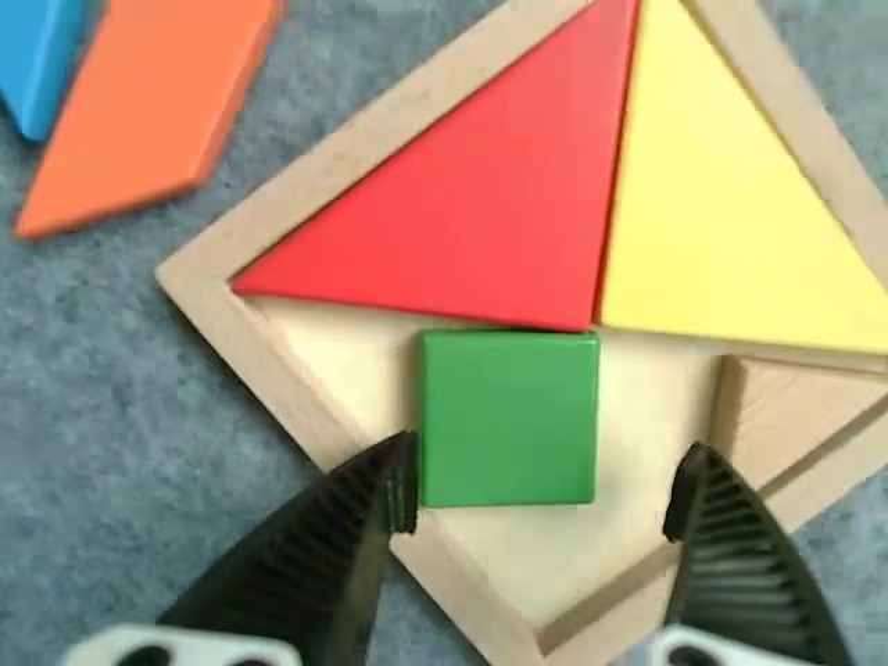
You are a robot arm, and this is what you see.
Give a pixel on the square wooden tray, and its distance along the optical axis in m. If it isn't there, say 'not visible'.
column 210, row 287, 0.123 meters
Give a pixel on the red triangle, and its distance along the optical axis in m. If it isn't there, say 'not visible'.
column 472, row 194, 0.124 meters
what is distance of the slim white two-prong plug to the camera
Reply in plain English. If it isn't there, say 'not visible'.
not visible
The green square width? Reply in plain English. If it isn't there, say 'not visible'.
Maybe 0.037 meters.
